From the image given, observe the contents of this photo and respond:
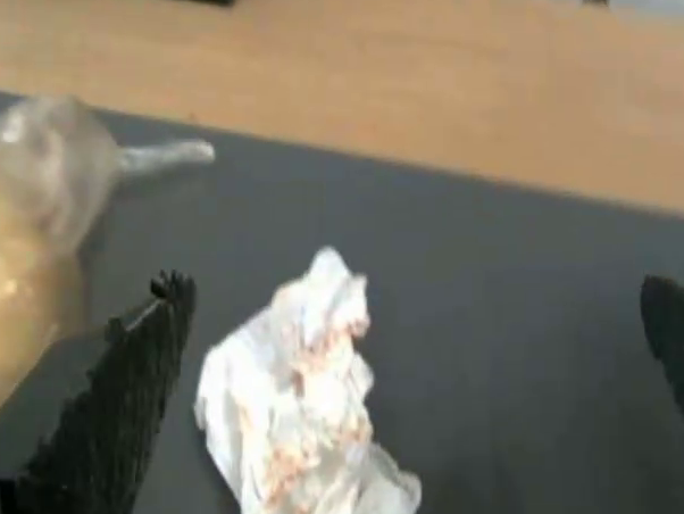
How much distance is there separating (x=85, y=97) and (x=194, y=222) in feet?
0.386

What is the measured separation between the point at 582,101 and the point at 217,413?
29.1 centimetres

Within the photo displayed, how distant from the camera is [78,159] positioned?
22.0cm

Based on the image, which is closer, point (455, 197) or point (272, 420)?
point (272, 420)

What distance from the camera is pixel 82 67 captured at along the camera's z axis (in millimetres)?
346

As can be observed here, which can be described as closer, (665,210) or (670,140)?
(665,210)

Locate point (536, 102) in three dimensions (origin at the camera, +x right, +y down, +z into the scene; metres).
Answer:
(0.125, -0.074, 0.349)

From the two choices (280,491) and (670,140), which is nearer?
(280,491)

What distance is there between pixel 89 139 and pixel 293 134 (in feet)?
0.355

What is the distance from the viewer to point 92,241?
240 mm

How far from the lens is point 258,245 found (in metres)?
0.246

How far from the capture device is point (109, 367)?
92 mm

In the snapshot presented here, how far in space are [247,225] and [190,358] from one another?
0.063 metres

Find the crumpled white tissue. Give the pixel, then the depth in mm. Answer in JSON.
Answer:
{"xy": [307, 421], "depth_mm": 153}

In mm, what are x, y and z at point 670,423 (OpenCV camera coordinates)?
(125, 47, 197)

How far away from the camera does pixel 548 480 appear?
181mm

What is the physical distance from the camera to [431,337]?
218 mm

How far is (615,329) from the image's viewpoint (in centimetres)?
22.6
